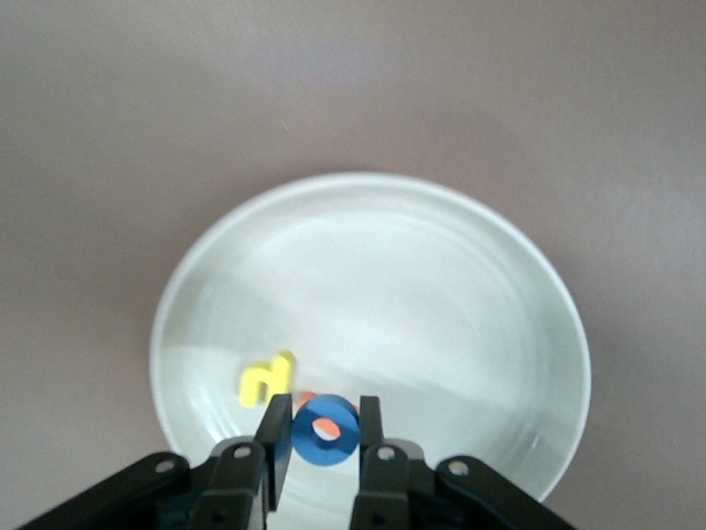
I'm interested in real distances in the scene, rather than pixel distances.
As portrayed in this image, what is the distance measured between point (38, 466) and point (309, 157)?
0.790 ft

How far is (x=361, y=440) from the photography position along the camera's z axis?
128mm

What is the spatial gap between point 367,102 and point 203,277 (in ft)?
0.351

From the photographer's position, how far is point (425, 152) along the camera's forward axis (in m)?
0.188

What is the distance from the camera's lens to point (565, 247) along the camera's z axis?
19.3 cm

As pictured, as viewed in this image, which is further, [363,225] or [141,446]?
[141,446]

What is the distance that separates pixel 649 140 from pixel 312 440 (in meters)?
0.182

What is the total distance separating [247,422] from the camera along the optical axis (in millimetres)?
222

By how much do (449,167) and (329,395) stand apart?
11.0cm

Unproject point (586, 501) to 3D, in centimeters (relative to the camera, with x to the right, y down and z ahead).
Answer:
(12.2, 12.4, 22.4)

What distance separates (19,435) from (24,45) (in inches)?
8.21

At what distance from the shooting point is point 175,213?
205mm

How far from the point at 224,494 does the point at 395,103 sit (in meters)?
0.158

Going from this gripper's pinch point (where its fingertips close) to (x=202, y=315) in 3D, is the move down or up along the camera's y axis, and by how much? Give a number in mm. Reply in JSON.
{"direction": "up", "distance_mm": 37}

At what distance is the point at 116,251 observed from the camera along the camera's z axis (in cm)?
21.2

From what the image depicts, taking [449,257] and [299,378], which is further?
[299,378]

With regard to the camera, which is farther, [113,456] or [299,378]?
[113,456]

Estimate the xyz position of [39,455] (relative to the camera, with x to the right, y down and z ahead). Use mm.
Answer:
(-184, 110, 246)

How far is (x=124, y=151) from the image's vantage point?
0.654 feet

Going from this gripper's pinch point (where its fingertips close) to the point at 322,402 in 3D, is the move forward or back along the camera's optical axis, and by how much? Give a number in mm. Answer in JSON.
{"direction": "back", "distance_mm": 19}

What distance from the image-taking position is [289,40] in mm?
181

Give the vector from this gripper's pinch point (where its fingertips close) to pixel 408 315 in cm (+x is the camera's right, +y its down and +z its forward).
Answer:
(3.6, -3.7, 3.9)

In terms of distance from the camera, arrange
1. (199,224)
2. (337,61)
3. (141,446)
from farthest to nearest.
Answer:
(141,446) > (199,224) > (337,61)

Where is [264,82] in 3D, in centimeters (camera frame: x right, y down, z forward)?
(-4.0, -8.1, 18.6)

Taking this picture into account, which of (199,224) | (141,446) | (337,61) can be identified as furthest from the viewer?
(141,446)

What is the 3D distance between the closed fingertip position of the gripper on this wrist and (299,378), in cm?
5.4

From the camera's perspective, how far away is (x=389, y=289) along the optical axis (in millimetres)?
200
